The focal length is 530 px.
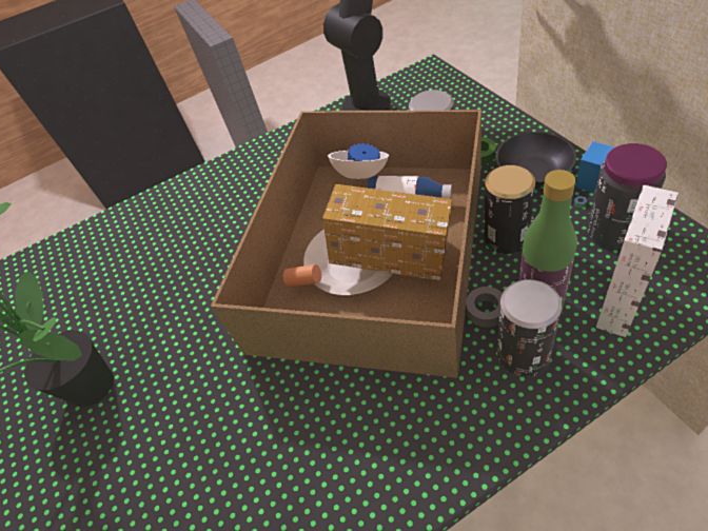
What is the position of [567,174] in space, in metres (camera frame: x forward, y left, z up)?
(0.538, -0.222, 0.095)

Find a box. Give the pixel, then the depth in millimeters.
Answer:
[387, 231], 677 millimeters

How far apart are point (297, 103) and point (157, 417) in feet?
7.78

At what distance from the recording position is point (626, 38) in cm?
101.1

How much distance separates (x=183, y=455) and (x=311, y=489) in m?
0.17

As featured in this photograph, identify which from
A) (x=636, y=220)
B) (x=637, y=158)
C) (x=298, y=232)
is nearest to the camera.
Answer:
(x=636, y=220)

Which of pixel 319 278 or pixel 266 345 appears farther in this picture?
pixel 319 278

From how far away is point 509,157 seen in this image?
890 mm

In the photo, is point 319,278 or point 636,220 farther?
point 319,278

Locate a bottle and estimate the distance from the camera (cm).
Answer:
(551,236), 57.4 cm

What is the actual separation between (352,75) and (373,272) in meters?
0.40

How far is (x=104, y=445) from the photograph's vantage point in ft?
2.29

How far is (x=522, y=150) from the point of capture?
0.90 metres

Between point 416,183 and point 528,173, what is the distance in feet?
0.60

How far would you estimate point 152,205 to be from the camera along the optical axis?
3.263 feet

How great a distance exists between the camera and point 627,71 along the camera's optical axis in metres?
1.05

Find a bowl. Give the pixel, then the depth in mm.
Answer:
[356, 165], 810 mm

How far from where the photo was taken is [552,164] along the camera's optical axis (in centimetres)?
87.2

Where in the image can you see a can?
(508,208)

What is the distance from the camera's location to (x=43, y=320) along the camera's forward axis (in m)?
0.86

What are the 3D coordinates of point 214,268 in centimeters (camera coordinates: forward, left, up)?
(86.5, 22.6, -0.4)
